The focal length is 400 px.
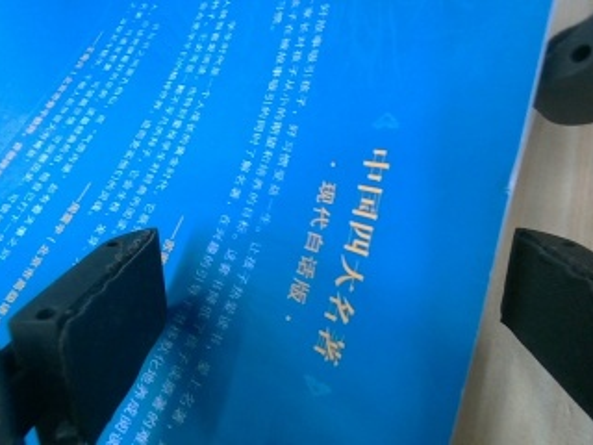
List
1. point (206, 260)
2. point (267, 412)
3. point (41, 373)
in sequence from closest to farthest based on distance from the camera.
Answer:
1. point (41, 373)
2. point (267, 412)
3. point (206, 260)

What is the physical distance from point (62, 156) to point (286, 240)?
0.08m

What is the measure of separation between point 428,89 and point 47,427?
91 millimetres

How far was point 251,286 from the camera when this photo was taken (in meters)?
0.09

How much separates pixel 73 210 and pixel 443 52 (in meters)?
0.11

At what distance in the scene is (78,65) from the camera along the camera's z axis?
0.14 metres

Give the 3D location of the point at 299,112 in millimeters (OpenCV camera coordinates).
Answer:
(1, -27, 100)

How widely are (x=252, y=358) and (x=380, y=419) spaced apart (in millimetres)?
30

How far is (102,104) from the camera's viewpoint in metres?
0.13

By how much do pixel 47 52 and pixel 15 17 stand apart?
31 millimetres

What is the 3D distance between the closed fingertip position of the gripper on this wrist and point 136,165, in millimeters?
63

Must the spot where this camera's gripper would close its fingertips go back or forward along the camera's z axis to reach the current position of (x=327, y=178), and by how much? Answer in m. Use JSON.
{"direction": "back", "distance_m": 0.024}

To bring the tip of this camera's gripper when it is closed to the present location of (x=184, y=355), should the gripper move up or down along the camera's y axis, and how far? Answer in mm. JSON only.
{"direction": "down", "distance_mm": 22}

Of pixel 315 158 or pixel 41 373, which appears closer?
pixel 41 373

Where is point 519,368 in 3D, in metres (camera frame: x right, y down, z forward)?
(0.061, 0.040, 0.109)

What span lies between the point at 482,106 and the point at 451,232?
0.088 feet

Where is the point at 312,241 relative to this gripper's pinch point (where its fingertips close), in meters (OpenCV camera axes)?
(-0.006, -0.003, -0.022)

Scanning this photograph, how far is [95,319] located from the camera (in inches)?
2.44

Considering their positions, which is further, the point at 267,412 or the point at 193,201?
the point at 193,201

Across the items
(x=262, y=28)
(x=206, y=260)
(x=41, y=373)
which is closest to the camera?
(x=41, y=373)

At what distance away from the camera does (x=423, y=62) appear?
0.09m

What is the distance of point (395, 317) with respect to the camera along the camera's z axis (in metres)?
0.07

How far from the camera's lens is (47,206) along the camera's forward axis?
4.77 inches

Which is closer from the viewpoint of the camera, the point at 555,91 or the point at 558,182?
the point at 555,91

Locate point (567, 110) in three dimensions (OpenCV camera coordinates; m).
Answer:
(0.058, -0.024, 0.086)

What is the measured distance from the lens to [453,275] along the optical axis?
0.07 m

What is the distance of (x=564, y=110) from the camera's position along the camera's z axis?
0.284ft
